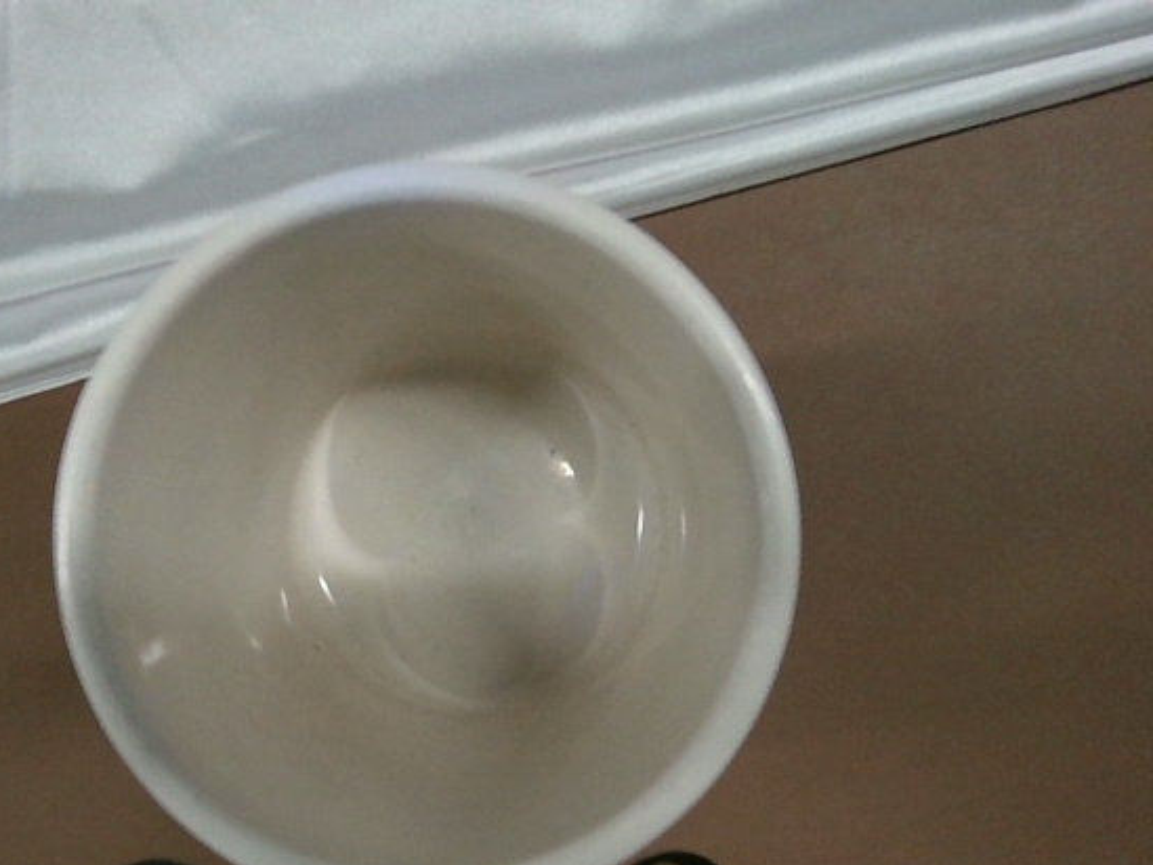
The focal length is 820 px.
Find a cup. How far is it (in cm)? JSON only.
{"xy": [427, 498], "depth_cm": 18.9}
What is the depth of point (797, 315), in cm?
26.2
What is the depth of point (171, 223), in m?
0.278
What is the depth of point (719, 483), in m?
0.132
